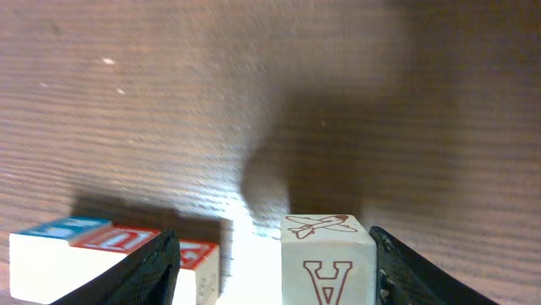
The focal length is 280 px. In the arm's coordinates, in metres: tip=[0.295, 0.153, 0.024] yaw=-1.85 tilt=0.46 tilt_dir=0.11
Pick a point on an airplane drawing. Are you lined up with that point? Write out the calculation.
Airplane drawing: pixel (330, 223)
Where the gripper would land: (282, 224)
Error right in the image ~ 0.022 m
Error up in the image ~ 0.007 m
Image right, in the arm's axes = (cos(yaw), sin(yaw)) = (cos(-1.85), sin(-1.85)) = (-0.276, -0.961)
Image up, in the arm's axes = (-sin(yaw), cos(yaw)) = (0.961, -0.276)
Move = error right * image right + error up * image up = 0.022 * (-0.276, -0.961) + 0.007 * (0.961, -0.276) = (0.001, -0.023) m
New position = tip + move = (0.295, 0.153) + (0.001, -0.023) = (0.296, 0.130) m
Distance to move = sqrt(0.001**2 + (-0.023)**2) = 0.023 m
Lined up (within 0.02 m)? 0.023 >= 0.02, so no
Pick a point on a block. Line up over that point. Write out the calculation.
Block: pixel (330, 263)
Where the gripper would land: (282, 224)
Error right in the image ~ 0.021 m
Error up in the image ~ 0.000 m
Image right, in the arm's axes = (cos(yaw), sin(yaw)) = (cos(-1.85), sin(-1.85)) = (-0.276, -0.961)
Image up, in the arm's axes = (-sin(yaw), cos(yaw)) = (0.961, -0.276)
Move = error right * image right + error up * image up = 0.021 * (-0.276, -0.961) + 0.000 * (0.961, -0.276) = (-0.006, -0.020) m
New position = tip + move = (0.295, 0.153) + (-0.006, -0.020) = (0.289, 0.133) m
Distance to move = sqrt((-0.006)**2 + (-0.020)**2) = 0.021 m
Already lined up (within 0.02 m)? 0.021 >= 0.02, so no
